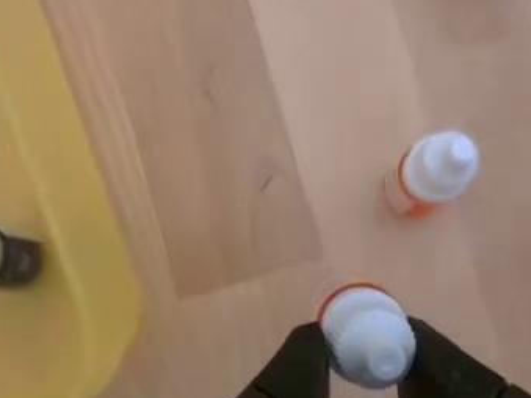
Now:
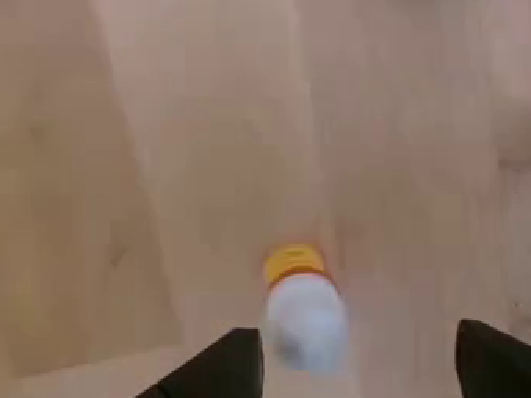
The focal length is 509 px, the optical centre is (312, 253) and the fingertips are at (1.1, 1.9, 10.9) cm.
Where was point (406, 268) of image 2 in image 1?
[504, 178]
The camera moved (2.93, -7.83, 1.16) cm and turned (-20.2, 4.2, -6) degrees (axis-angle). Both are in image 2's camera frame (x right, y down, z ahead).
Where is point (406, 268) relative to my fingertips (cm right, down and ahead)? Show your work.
In image 1: (504, 178)
Lens distortion: small
Corrected for the turn = (504, 178) rotated by (20.2, -4.2, 6) degrees = (499, 3)
Parallax in y = 3 - 268 = -265 px
Pixels from centre = 3 - 253 = -250 px
Depth = (focal length * move down - pixels from centre * move ahead) / parallax = (509 * (-7.83) - (-250) * 1.16) / (-265) = (-3985.47 - (-290)) / (-265) = -3695.47 / (-265) = 13.9 cm
Right of the camera = (x - centre x) * depth / focal length = (406 - 312) * 13.9 / 509 = 2.6 cm
Down from the camera = (y - centre y) * depth / focal length = (268 - 253) * 13.9 / 509 = 0.4 cm
Offset = (right, down, depth) - fingertips = (2.6, 0.4, 13.9) - (1.1, 1.9, 10.9) = (1.5, -1.5, 3.0) cm
Between the fingers? no
